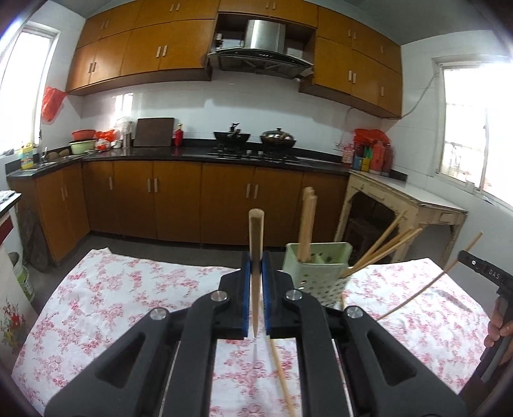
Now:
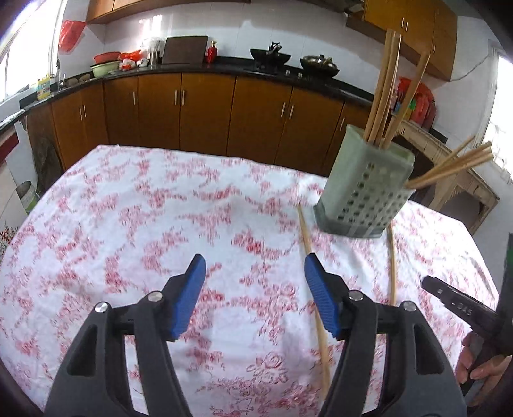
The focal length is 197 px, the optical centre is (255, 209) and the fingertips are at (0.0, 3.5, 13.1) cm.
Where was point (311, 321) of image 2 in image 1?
[277, 383]
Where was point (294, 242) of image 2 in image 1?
[259, 332]
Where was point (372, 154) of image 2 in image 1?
[305, 268]
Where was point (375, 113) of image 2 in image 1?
[303, 237]
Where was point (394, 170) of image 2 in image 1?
[327, 272]
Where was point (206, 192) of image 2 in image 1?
[190, 301]
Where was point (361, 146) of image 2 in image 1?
[296, 264]
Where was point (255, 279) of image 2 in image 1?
[234, 361]
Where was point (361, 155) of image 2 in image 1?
[297, 269]
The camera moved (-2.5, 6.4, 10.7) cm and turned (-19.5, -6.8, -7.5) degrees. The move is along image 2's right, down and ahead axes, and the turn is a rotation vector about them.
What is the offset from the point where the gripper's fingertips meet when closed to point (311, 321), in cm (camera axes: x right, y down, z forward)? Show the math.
Match in image 1: (277, 383)
Lens distortion: too large to triangulate
Depth ≈ 17.2 cm
Right of the camera ≈ 5.7 cm
Down from the camera ≈ 11.5 cm
Offset = (right, down, depth) - fingertips = (5.7, 11.5, 17.2) - (0.0, 3.5, 13.1) = (5.7, 8.0, 4.1) cm
Is that point where the fingertips would close? no
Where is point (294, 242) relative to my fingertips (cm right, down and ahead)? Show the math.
Match in image 1: (259, 332)
Lens distortion: too large to triangulate
Depth ≈ 24.8 cm
Right of the camera = (x - centre x) · depth / focal length = (294 - 255) · 24.8 / 197 = 4.9 cm
Down from the camera = (y - centre y) · depth / focal length = (242 - 209) · 24.8 / 197 = 4.2 cm
Offset = (right, down, depth) - fingertips = (4.9, 4.2, 24.8) - (0.0, 3.5, 13.1) = (4.9, 0.7, 11.7) cm
Is that point where the fingertips would close? no
